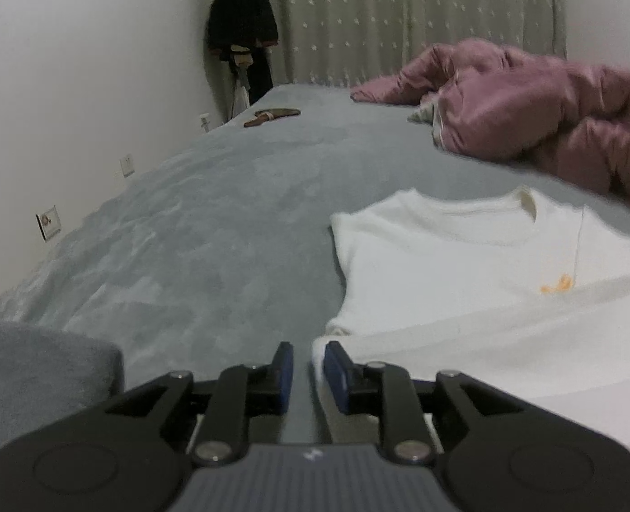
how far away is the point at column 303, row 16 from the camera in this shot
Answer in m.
1.929 m or so.
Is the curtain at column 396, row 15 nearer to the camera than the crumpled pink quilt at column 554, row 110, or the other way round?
The crumpled pink quilt.
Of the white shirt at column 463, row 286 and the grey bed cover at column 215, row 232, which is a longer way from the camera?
The grey bed cover is the farther one.
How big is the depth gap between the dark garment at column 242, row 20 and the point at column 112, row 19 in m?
Roughly 0.772 m.
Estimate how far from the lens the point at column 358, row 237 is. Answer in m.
Somewhere near 0.265 m.
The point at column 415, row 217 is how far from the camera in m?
Roughly 0.291 m from the viewpoint.
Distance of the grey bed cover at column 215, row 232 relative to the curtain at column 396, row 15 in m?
~2.399 m
